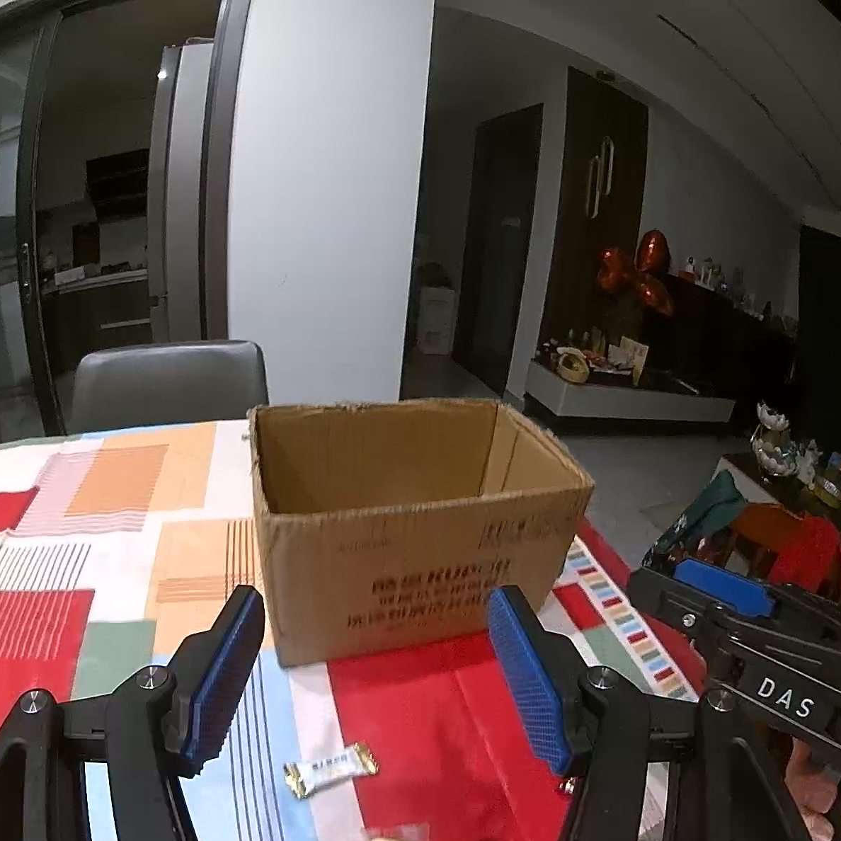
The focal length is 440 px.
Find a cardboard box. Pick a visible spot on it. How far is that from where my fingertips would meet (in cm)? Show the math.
Where the fingertips would meet: pixel (375, 594), depth ~ 13.1 cm
Cardboard box: pixel (391, 515), depth ~ 24.6 cm
Ahead = object depth - fingertip depth = 24.6 - 13.1 = 11.5 cm
Right of the fingertips ~ 0.9 cm
Down from the fingertips ~ -1.5 cm
Straight-line distance = sqrt(ahead**2 + right**2 + down**2) = sqrt(11.5**2 + 0.9**2 + (-1.5)**2) = 11.6 cm
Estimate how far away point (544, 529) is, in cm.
29.3
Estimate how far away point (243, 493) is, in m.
0.508
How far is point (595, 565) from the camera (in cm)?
43.6
